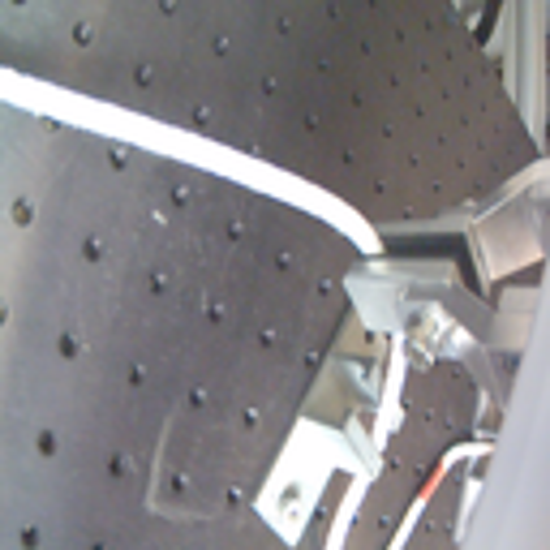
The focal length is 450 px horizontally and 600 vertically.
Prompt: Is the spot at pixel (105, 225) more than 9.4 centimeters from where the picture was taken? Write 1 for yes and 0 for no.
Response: 1

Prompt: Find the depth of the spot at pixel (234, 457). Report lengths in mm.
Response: Roughly 165 millimeters

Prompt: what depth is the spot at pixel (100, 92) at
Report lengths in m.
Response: Roughly 0.136 meters

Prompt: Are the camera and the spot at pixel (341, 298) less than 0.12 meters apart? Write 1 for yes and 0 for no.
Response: 0

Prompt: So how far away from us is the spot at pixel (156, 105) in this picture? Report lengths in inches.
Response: Roughly 5.9 inches

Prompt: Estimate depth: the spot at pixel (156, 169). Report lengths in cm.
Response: Roughly 14.8 centimeters

